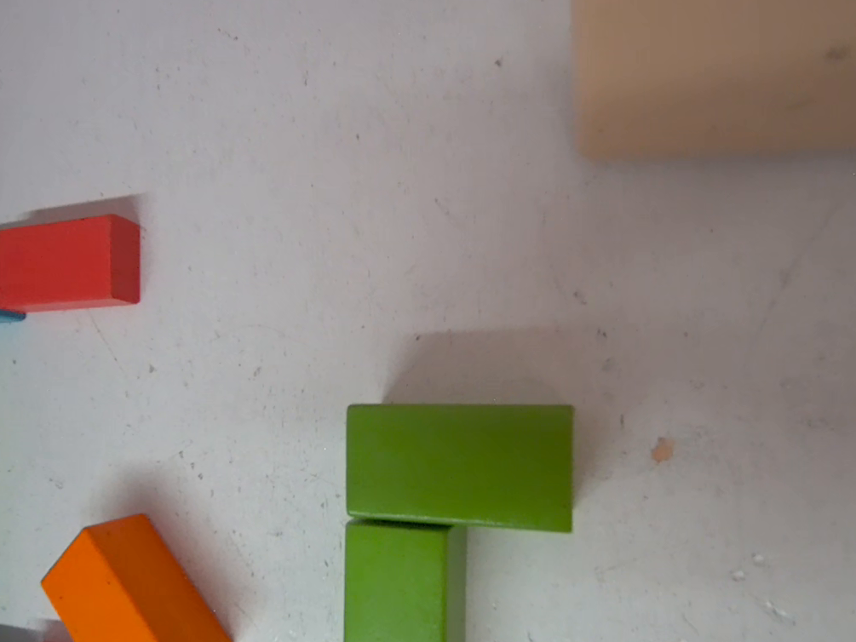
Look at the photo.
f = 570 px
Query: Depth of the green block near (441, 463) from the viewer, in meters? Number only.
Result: 0.152
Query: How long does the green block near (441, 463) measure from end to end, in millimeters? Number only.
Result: 60
